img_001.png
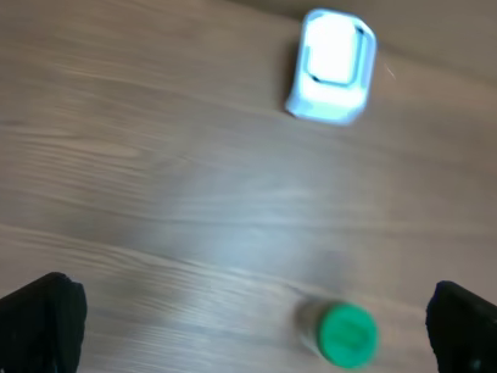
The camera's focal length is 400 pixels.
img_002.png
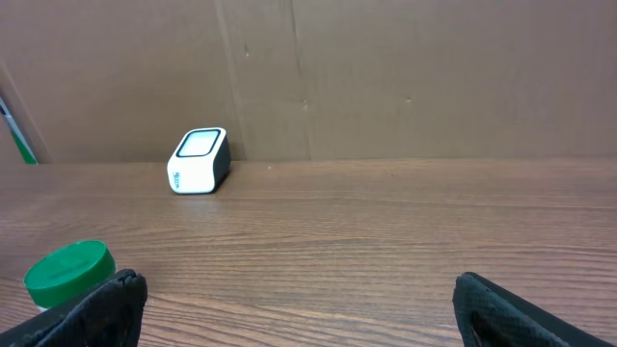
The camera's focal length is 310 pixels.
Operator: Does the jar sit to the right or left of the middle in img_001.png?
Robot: right
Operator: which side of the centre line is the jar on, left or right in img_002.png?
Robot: left
